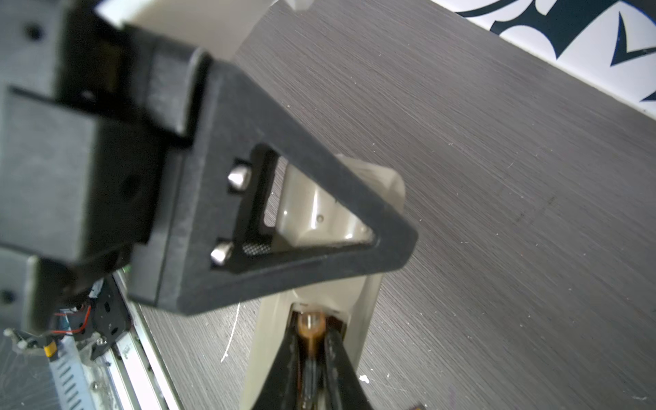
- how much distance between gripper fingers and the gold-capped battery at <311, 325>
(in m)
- Around 0.011 m, I'd say.
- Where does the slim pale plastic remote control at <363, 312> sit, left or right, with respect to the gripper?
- Right, as far as I can tell.
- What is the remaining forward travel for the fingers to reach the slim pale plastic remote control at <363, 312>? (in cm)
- That'd be 0.5 cm.
